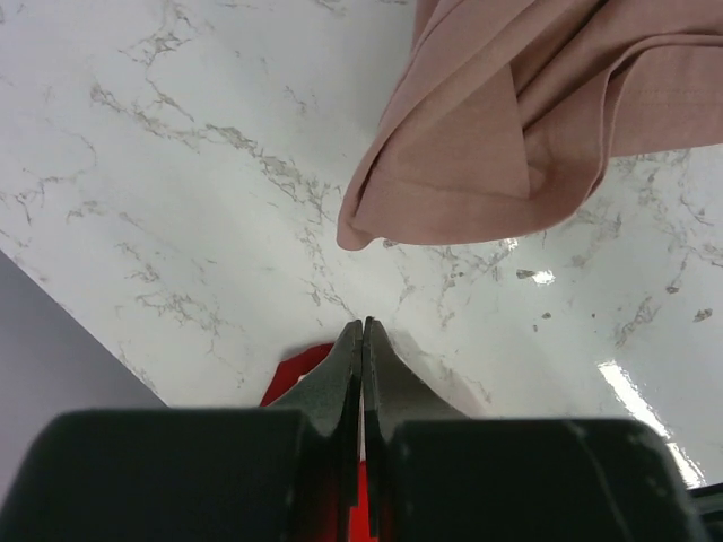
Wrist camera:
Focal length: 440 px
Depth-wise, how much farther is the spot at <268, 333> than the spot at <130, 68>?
8 cm.
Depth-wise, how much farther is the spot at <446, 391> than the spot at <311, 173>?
6 cm.
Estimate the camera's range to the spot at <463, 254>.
28 cm.
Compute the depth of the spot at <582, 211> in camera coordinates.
25 cm.
